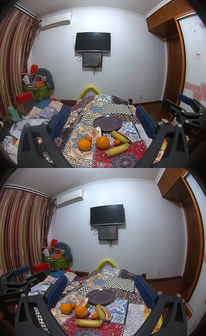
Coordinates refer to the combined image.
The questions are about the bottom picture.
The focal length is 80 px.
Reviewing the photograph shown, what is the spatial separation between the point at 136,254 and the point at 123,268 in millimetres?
423

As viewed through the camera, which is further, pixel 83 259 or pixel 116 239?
pixel 83 259

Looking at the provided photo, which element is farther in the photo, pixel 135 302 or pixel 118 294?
pixel 118 294

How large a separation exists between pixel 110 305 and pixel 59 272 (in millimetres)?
1085

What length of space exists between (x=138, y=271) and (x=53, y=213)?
2836 mm

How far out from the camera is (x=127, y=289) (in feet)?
1.803

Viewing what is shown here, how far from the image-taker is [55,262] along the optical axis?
1553mm

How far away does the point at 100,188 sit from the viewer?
1.478 m

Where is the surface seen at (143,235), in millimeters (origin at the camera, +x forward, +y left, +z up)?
(1440, -871, 374)

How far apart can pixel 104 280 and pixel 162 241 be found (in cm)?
152.0

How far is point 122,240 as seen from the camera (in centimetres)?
157.2

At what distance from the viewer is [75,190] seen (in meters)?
1.628

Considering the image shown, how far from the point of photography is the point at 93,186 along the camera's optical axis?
1.503 meters

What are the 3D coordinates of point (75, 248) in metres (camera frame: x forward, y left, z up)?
(1.871, 0.602, 0.121)

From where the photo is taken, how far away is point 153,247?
141.6 centimetres

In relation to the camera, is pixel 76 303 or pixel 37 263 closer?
pixel 76 303

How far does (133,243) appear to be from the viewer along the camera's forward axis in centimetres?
152.5
